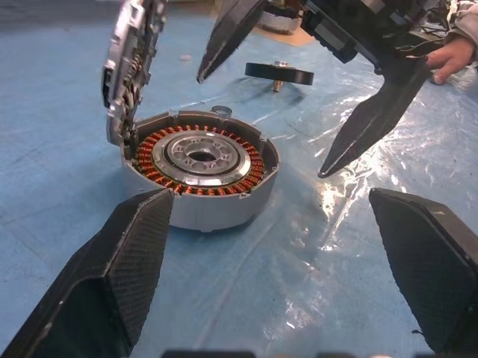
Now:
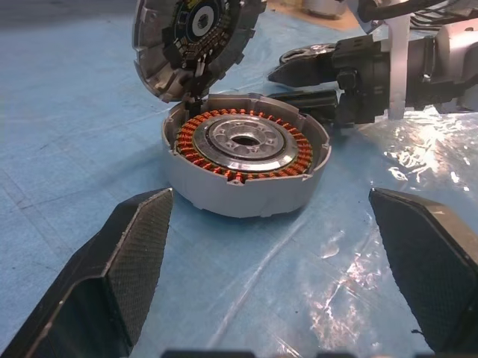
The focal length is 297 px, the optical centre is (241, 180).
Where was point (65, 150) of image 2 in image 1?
[40, 164]
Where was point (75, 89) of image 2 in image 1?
[40, 101]
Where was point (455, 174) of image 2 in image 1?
[395, 177]
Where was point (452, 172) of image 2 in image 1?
[392, 175]
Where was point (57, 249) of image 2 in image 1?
[48, 260]
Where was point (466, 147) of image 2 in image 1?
[402, 153]
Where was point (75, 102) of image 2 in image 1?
[43, 115]
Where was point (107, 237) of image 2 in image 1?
on the gripper
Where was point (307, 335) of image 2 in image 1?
[284, 319]
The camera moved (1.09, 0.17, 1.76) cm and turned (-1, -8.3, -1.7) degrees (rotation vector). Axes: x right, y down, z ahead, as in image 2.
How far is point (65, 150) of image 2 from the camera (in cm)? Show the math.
Same point in image 1: (40, 164)
Lens distortion: too large to triangulate
Estimated depth ≈ 18.0 cm
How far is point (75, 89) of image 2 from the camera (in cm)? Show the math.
Same point in image 1: (40, 101)
Lens distortion: small
Without the rotation = (40, 101) rotated by (1, 8.3, 1.7) degrees = (99, 97)
Parallax in x = 99 − 75 = 24 px
Pixels from centre = 99 − 241 = -142 px
Depth = (focal length × move right − pixels from centre × move ahead) / parallax = (297 × 1.09 − (-142) × 1.76) / 24 = (323.73 − (-249.92)) / 24 = 573.65 / 24 = 23.9 cm
